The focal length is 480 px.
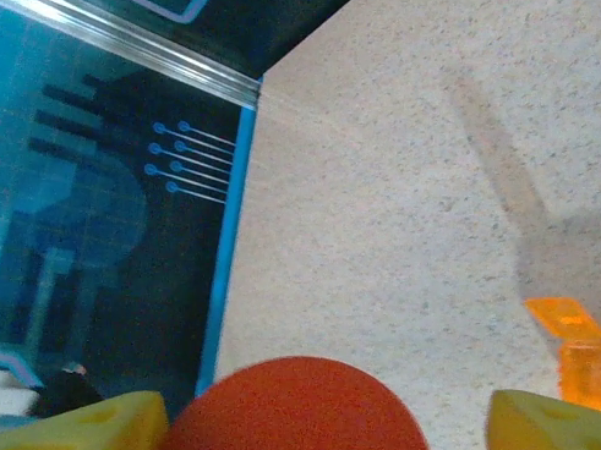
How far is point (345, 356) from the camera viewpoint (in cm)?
45.5

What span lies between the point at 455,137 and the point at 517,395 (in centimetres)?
35.4

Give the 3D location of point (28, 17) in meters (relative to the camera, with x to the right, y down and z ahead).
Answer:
(-0.398, -0.304, 0.721)

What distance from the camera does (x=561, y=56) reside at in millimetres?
339

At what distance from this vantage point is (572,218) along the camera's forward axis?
11.85 inches

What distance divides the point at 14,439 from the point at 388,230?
1.306 feet

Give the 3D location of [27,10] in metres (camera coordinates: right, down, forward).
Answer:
(-0.396, -0.312, 0.714)

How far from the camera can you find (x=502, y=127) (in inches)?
14.47

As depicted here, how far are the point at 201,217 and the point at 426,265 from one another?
0.498 m

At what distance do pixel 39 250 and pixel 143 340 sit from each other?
194 millimetres

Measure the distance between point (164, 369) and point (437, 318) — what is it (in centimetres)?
50.1

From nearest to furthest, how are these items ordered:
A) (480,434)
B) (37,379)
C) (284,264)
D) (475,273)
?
(480,434), (475,273), (284,264), (37,379)

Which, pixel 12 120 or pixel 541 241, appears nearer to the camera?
pixel 541 241

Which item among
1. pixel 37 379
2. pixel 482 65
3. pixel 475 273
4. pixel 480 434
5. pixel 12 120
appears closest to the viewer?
pixel 480 434

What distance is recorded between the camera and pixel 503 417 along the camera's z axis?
0.279ft

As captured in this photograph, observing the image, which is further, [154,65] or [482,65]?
[154,65]

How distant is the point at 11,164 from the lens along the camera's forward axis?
26.44 inches

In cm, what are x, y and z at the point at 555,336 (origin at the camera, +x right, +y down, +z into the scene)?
(15.9, 7.0, 29.0)

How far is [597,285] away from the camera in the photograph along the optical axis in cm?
27.6

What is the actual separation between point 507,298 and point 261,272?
0.376 meters

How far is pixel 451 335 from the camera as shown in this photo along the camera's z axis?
1.171 feet

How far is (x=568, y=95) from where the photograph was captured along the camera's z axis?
32.6cm

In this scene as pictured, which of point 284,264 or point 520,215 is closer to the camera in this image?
point 520,215
